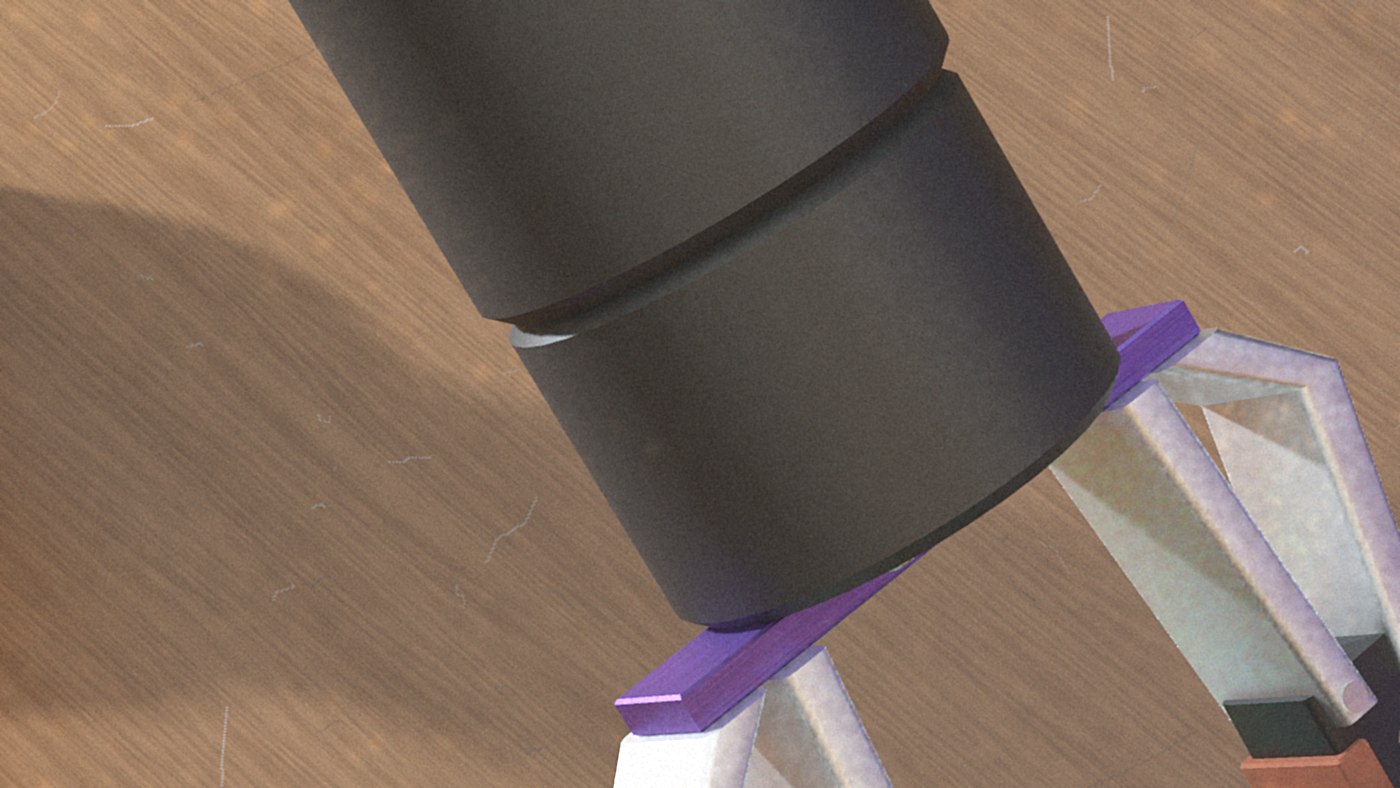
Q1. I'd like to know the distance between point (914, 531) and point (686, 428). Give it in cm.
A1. 3.3 centimetres.

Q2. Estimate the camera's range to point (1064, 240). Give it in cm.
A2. 108.5 centimetres.

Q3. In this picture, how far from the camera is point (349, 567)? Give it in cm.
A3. 103.3 centimetres.

